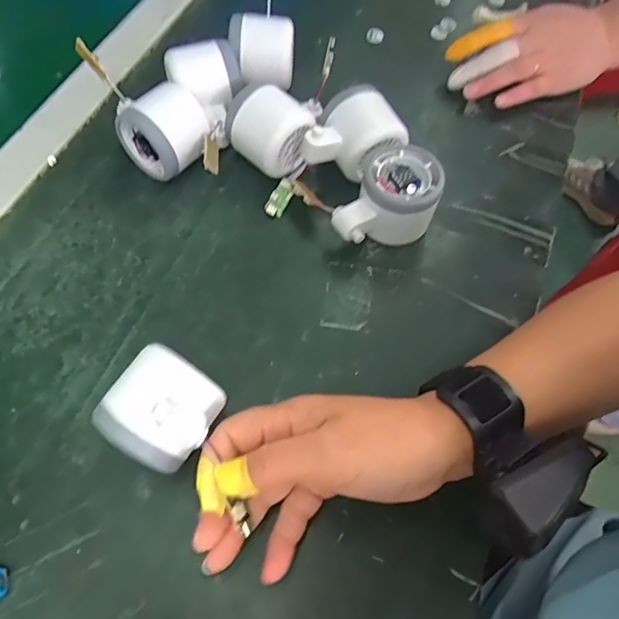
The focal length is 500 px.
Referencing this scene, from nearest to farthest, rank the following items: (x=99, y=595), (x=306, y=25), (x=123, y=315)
(x=99, y=595) < (x=123, y=315) < (x=306, y=25)

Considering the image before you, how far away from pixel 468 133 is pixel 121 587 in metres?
0.435

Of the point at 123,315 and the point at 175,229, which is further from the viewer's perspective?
the point at 175,229

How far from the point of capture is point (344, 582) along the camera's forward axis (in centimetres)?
28.7

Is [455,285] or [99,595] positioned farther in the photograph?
[455,285]

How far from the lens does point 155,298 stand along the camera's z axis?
0.367 meters

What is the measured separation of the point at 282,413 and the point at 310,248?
171mm

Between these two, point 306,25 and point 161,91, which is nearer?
point 161,91

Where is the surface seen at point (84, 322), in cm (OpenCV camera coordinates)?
(-15.9, 0.9, 35.4)

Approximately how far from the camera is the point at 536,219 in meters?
0.409

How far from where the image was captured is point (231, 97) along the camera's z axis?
413 millimetres

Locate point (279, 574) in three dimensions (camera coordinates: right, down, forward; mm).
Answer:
(-15, 138, 260)

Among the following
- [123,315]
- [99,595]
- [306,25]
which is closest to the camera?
[99,595]

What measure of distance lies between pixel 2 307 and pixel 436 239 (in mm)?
325

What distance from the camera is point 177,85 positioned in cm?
39.3

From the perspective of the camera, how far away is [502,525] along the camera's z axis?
233 mm

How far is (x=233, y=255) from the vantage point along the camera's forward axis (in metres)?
0.385

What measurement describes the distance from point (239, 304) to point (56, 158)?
0.206 meters

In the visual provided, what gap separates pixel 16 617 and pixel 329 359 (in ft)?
0.758

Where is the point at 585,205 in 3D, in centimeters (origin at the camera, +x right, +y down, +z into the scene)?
(71.4, -27.0, 129.6)

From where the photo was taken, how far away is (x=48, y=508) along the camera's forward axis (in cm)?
29.9

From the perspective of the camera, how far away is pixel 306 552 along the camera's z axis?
0.291m

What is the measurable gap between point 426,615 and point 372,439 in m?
0.124
